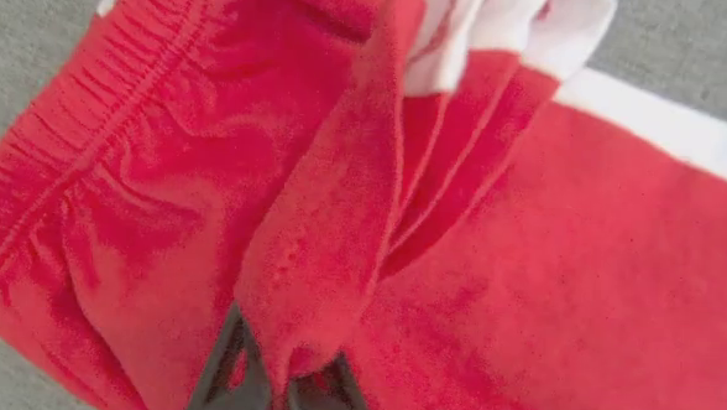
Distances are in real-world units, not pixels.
[INFO] the spot at (615,143) distance from the spot at (57,97): 13.2 centimeters
[INFO] range to the spot at (106,32): 13.8 centimeters
[INFO] distance camera to the spot at (57,97): 13.6 centimeters
[INFO] lens-to-spot at (161,135) distance: 14.0 centimeters
[INFO] the spot at (66,104) distance to camera: 13.5 centimeters
